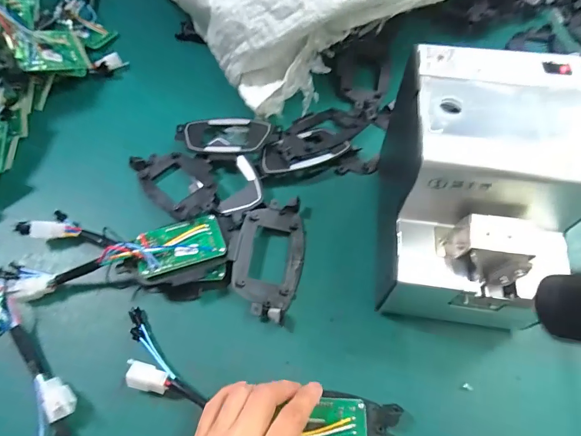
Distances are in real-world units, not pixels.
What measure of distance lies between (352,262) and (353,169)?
11.1cm

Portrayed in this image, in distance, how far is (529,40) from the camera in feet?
1.66

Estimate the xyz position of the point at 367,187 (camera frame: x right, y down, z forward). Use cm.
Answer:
(8.4, -3.3, 39.0)

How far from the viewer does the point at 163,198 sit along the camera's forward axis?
38.1 centimetres

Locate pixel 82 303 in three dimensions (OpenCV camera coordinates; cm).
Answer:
(-19.2, 7.9, 32.9)

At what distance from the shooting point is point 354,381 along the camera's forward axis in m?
0.30

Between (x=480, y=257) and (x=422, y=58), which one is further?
(x=422, y=58)

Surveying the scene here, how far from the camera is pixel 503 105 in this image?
24.8 cm

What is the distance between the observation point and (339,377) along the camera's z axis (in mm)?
304

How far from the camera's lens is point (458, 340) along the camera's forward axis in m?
0.30

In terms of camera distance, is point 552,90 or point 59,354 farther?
point 59,354

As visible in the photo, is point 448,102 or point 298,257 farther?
point 298,257

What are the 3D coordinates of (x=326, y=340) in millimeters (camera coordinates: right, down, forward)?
(32, 107, 314)

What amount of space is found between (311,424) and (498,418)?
0.468 ft

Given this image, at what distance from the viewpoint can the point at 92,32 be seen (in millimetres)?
519

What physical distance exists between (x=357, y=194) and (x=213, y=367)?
0.22m

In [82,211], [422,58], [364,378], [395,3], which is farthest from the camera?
[82,211]

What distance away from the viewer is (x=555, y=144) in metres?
0.23

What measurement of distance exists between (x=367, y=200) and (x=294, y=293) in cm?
13.0

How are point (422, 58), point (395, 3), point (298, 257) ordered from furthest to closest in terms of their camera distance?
point (395, 3)
point (298, 257)
point (422, 58)

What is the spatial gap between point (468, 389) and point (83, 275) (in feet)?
1.14

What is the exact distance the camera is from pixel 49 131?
1.489 feet

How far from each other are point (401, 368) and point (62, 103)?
50.7 centimetres
